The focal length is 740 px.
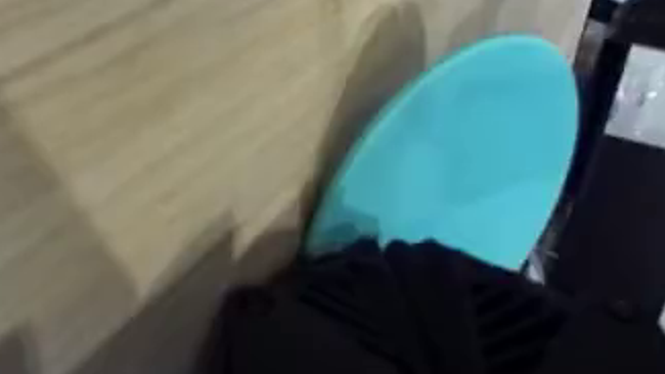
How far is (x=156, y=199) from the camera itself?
115 millimetres

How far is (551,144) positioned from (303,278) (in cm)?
9.4

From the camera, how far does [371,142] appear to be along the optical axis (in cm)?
19.2

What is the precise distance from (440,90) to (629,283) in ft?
8.193

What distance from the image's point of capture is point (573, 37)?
2.982 ft

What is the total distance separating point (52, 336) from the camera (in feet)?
0.323

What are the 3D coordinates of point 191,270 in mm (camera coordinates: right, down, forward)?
(-26, 15, 134)

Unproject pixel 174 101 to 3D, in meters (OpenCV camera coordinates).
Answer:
(-0.024, -0.013, 0.113)

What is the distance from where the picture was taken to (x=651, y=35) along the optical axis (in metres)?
0.347

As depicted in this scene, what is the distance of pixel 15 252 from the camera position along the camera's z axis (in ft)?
0.283

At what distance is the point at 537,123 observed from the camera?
22.3cm

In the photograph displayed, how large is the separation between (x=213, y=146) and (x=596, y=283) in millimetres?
2559

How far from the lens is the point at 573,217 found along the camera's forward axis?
250.9cm

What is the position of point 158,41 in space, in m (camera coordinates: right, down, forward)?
(-0.025, -0.021, 0.104)

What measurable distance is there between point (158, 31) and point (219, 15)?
18 millimetres

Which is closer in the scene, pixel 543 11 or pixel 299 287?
pixel 299 287

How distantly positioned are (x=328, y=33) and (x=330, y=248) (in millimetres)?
53

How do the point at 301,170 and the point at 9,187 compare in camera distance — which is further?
the point at 301,170

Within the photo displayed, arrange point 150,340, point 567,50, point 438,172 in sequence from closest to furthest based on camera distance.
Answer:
point 150,340, point 438,172, point 567,50

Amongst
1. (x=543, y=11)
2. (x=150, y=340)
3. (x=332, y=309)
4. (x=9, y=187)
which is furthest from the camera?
(x=543, y=11)

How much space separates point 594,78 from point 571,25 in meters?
0.596

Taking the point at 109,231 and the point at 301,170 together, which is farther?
the point at 301,170

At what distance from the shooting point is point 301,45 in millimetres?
155
